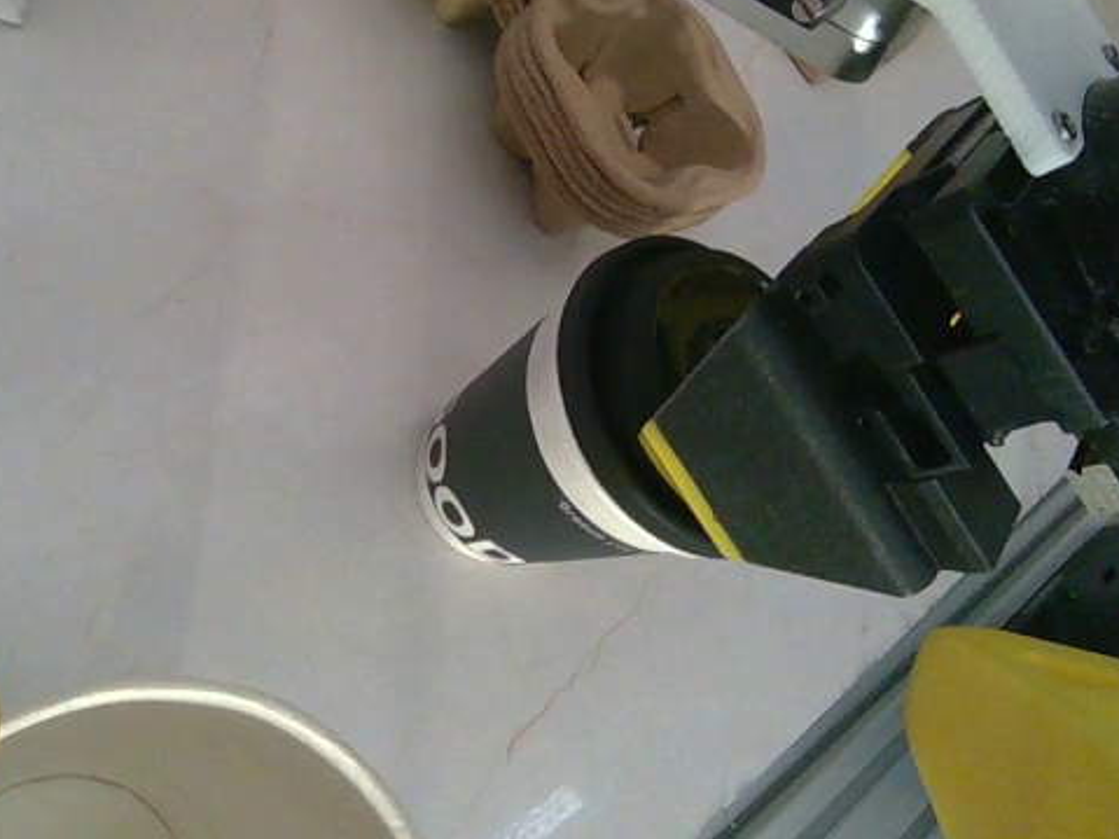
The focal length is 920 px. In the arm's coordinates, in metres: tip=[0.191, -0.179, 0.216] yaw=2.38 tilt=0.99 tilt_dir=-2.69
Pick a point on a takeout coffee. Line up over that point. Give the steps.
Takeout coffee: at (545, 459)
Spot straight below the gripper: (280, 708)
Gap right in the picture ≈ 0.084 m
Gap up in the picture ≈ 0.066 m
Picture right, in the arm's axes = (cos(yaw), sin(yaw)) = (cos(2.38), sin(2.38)) = (-0.724, 0.690)
Picture up, in the arm's axes = (-sin(yaw), cos(yaw)) = (-0.690, -0.724)
Move = gap right × picture right + gap up × picture up = 0.084 × (-0.724, 0.690) + 0.066 × (-0.690, -0.724) = (-0.106, 0.010) m
Goal = tip + move = (0.191, -0.179) + (-0.106, 0.010) = (0.085, -0.169) m
Length of the move = √((-0.106)² + 0.010²) = 0.106 m
Lined up already (within 0.02 m)? 0.106 ≥ 0.02, so no
